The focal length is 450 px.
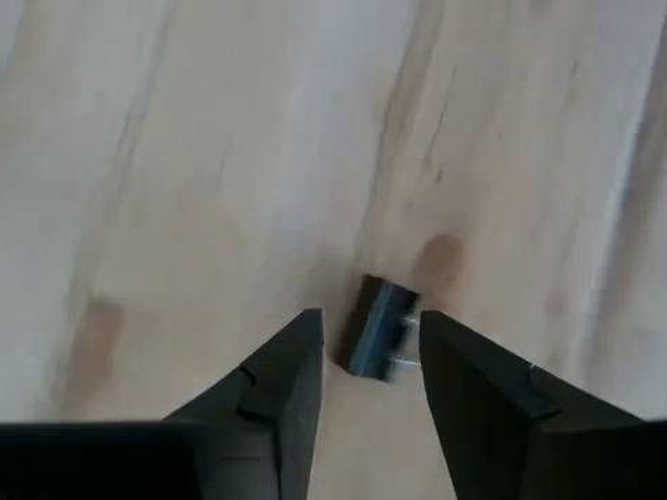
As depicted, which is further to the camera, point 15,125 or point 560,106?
point 560,106

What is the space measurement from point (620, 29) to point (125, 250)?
0.197m

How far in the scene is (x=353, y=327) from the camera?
15.3 centimetres

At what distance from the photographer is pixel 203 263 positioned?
0.146 meters

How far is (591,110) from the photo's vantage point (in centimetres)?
16.8

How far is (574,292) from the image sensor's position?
0.165m

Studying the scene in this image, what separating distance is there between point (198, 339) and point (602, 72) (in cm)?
17.6

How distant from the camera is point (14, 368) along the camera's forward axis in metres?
0.137

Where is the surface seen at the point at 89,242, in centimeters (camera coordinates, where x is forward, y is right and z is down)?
(14.1, -7.6, -0.2)

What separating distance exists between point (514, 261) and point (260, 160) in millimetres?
96

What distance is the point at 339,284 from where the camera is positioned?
0.152 meters

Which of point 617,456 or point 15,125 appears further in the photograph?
point 15,125

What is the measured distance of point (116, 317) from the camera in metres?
0.142

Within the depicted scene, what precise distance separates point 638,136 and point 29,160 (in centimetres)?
21.3

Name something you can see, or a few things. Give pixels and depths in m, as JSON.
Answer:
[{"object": "tiny black binder clip", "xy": [378, 329], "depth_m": 0.152}]

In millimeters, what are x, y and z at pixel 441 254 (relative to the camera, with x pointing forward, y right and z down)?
(158, 38, 2)

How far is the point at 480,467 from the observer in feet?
0.241
